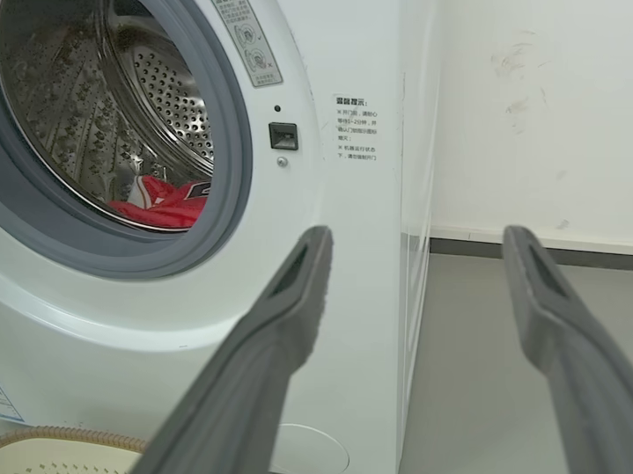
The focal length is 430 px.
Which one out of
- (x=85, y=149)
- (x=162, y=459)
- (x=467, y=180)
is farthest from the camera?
(x=467, y=180)

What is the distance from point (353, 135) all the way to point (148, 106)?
22.01 inches

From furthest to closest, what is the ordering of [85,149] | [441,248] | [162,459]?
1. [441,248]
2. [85,149]
3. [162,459]

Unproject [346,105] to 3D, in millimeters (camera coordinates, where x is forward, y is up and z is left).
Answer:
(309, 94, -21)

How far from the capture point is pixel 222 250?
0.446 m

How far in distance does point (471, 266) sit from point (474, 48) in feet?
1.580

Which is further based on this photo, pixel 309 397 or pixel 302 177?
pixel 309 397

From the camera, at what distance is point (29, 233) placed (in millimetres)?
517

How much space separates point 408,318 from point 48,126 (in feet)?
1.681

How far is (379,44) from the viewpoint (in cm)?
28.0

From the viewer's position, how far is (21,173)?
0.551 meters

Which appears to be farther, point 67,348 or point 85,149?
point 85,149

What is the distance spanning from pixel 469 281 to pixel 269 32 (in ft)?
2.480

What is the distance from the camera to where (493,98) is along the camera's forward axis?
32.06 inches

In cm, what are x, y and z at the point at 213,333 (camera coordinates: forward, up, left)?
(49.2, -10.1, 10.5)

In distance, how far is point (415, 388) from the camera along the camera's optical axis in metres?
0.713

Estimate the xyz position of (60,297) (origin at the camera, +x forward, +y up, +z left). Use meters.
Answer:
(0.556, -0.067, 0.284)

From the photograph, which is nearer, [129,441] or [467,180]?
[129,441]

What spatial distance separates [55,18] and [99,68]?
0.101 metres

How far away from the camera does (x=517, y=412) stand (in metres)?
0.644

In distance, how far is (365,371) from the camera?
17.62 inches

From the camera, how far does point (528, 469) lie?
567 millimetres

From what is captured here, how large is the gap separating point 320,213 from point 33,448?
449 mm
